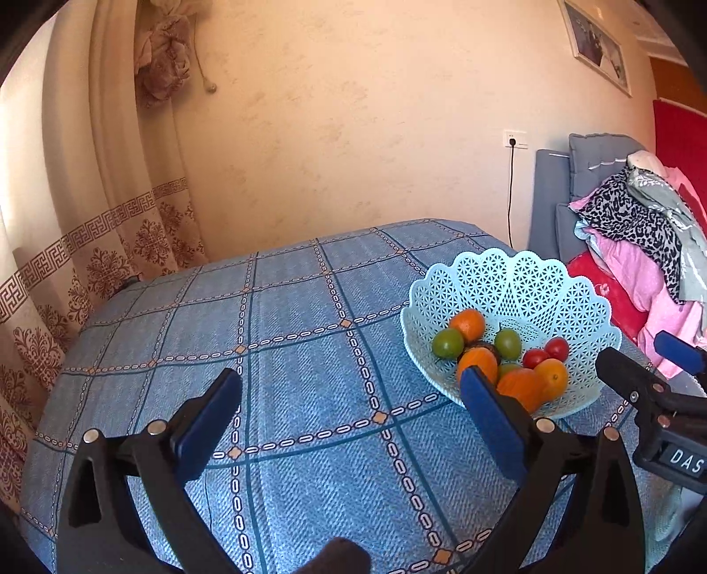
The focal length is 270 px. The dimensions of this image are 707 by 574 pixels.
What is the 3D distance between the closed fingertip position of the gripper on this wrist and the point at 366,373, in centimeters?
12.5

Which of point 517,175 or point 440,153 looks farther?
point 517,175

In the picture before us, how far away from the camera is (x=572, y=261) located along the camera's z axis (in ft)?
3.532

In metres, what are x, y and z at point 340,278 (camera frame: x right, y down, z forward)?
(-0.015, -0.020, 0.399)

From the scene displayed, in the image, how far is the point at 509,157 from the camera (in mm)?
1099

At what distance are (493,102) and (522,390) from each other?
4.575ft

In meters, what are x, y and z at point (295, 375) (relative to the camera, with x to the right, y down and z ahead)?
(-0.054, 0.084, 0.258)

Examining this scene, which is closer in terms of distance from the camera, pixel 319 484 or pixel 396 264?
pixel 319 484

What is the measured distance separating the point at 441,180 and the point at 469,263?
0.990m

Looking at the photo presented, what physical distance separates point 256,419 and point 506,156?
1.482 meters

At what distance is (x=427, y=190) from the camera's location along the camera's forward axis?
113.4 centimetres

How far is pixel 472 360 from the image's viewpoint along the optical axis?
189 mm

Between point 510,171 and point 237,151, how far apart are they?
1303mm

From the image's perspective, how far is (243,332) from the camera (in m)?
0.315

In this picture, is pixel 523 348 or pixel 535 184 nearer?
pixel 523 348

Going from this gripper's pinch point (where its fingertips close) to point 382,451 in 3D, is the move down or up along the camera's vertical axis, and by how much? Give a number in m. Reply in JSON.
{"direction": "down", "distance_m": 0.088}

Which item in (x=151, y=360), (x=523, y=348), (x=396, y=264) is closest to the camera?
(x=523, y=348)

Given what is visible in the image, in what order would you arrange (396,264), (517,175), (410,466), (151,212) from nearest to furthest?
(410,466) < (396,264) < (151,212) < (517,175)

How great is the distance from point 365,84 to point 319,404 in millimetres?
1123

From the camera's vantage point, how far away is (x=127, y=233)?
22.00 inches

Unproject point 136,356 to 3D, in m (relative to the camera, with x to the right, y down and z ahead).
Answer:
(-0.290, 0.087, 0.277)

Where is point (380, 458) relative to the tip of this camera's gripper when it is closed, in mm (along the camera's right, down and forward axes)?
(23, 92, 47)

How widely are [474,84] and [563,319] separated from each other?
1.246 metres

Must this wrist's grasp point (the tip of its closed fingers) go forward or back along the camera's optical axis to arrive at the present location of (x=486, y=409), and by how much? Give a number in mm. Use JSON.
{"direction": "back", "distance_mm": 49}

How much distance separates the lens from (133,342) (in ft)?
0.981

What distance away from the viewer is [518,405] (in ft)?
0.242

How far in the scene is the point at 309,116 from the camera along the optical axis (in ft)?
2.918
